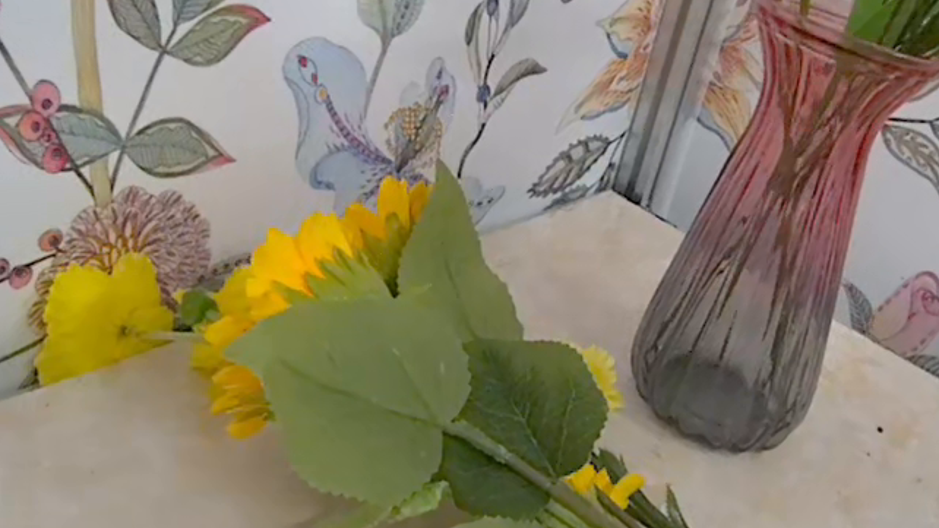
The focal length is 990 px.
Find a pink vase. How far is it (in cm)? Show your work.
Position in the image: (743, 307)
Opposite edges: (681, 433), (851, 39)
Size in the image = sqrt((851 - 681)^2 + (433 - 39)^2) = 429 px
Physical size: about 20.9 cm
Depth = focal length * physical size / size in the image = 990 * 20.9 / 429 = 48.2 cm
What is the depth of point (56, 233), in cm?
42.9
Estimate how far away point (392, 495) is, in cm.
34.7
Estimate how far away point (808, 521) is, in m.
0.50
